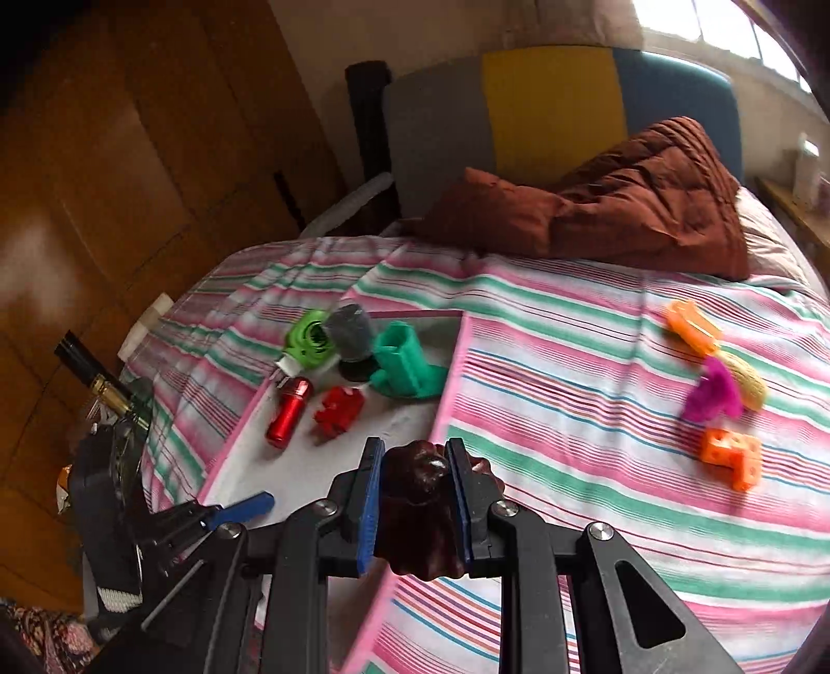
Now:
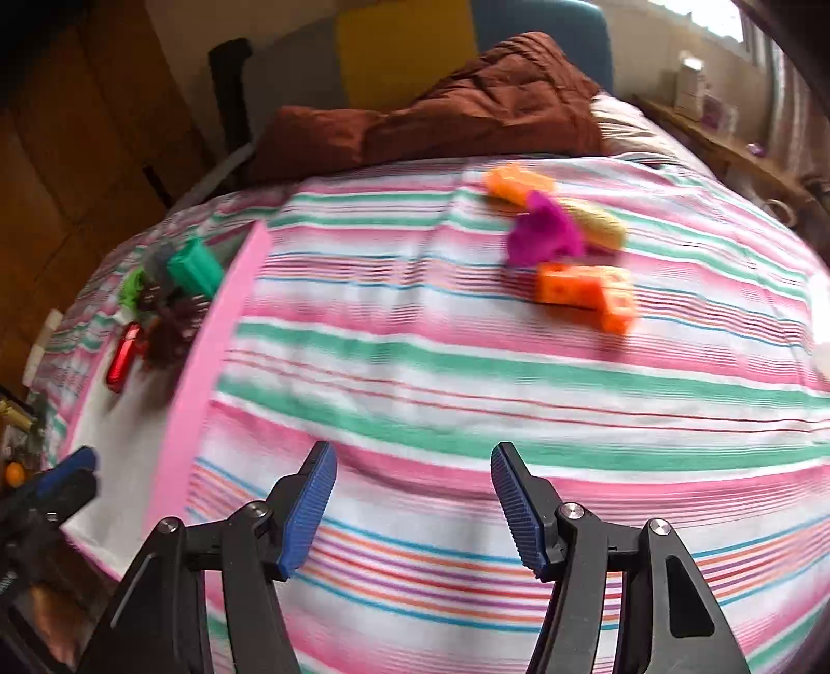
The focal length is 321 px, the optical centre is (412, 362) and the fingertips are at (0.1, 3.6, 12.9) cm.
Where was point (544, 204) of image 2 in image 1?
[719, 368]
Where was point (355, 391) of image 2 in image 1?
[565, 523]
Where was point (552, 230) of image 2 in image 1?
[722, 396]
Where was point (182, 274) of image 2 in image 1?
[392, 364]
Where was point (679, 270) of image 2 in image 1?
[791, 427]
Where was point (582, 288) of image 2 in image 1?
[730, 455]
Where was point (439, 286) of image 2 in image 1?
[634, 433]
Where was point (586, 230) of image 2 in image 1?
[742, 394]
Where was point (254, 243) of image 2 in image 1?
[463, 337]
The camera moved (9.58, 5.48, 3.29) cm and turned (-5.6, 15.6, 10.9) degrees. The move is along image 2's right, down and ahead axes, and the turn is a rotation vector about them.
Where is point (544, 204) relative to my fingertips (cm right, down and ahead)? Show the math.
In image 1: (719, 368)
Lens distortion: too large to triangulate
Depth by eye ≈ 18.1 cm
Right of the camera ≈ 8.8 cm
Down from the camera ≈ -10.6 cm
Offset = (right, down, depth) - fingertips = (8.8, -10.6, 18.1) - (0.1, 3.6, 12.9) = (8.7, -14.2, 5.2) cm
Would the fingertips close on that exact spot? no
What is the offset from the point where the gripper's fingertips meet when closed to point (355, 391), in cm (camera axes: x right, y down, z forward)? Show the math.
In image 1: (565, 523)
Lens distortion: too large to triangulate
Depth by eye ≈ 16.9 cm
Right of the camera = (x - centre x) * depth / focal length = (355 - 412) * 16.9 / 321 = -3.0 cm
Down from the camera = (y - centre y) * depth / focal length = (391 - 362) * 16.9 / 321 = 1.5 cm
Offset = (right, down, depth) - fingertips = (-3.0, 1.5, 16.9) - (0.1, 3.6, 12.9) = (-3.1, -2.1, 4.0) cm
Would the fingertips close on that exact spot? no
